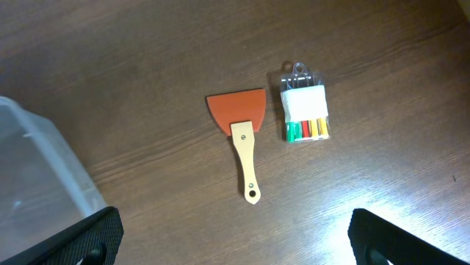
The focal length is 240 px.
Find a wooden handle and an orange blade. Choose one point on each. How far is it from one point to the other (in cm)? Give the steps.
Wooden handle: at (242, 128), depth ≈ 38.2 cm
Orange blade: at (237, 107), depth ≈ 39.4 cm
Gap in the image plane ≈ 3.6 cm
Depth gap = 39.4 − 38.2 = 1.2 cm
Total distance = √(gap in the image plane² + depth gap²) = √(3.6² + 1.2²) = 3.8 cm
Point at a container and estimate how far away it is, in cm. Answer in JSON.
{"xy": [51, 197], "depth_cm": 38.6}
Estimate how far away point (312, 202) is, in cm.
38.4
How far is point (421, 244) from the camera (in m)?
0.06
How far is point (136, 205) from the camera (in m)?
0.39
